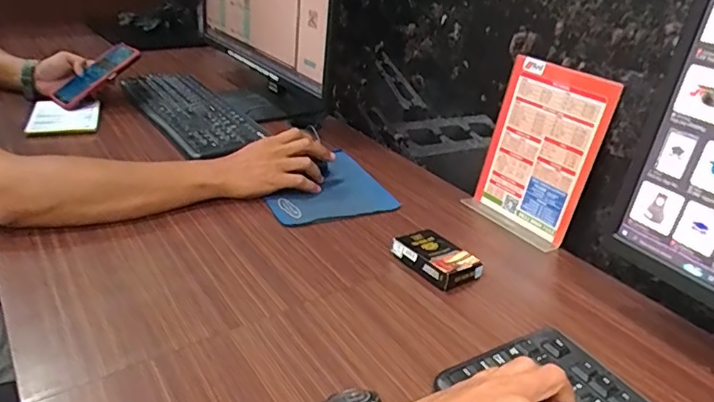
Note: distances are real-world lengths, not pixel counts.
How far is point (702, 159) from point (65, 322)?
1.937ft

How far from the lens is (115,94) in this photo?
42.25 inches

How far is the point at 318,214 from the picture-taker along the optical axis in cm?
69.6

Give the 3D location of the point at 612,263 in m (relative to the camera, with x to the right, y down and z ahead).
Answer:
(0.317, 0.078, 0.646)

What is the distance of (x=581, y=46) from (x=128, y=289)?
22.92 inches

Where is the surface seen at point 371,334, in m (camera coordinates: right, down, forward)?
(0.014, 0.129, 0.503)

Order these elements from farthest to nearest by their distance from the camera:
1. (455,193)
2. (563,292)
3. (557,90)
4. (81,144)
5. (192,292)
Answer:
(81,144), (455,193), (557,90), (563,292), (192,292)

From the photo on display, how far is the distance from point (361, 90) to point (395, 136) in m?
0.136

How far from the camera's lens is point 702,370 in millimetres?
495

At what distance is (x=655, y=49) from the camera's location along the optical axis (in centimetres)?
56.3

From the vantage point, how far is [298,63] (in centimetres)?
91.9

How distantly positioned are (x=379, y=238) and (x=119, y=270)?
30.3 centimetres

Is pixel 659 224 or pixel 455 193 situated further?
pixel 455 193

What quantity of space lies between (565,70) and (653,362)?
0.354 metres

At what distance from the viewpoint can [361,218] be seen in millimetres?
697

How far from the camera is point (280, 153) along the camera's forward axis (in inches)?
28.44

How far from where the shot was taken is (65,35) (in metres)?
1.606

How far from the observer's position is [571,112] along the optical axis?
648mm

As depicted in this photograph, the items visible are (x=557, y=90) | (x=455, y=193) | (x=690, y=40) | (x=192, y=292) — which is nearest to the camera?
(x=690, y=40)

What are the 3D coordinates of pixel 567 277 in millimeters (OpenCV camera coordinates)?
(252, 92, 624)

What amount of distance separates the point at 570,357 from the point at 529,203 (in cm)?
28.0

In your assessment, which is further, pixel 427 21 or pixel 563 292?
pixel 427 21

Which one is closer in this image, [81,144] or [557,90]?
[557,90]
